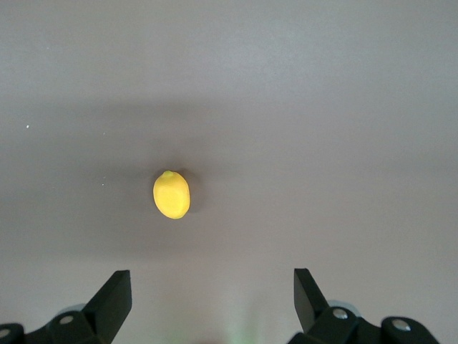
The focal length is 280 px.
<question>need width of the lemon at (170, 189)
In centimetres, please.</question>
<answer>6.3</answer>
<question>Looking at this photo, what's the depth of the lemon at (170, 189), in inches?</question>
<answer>18.9</answer>
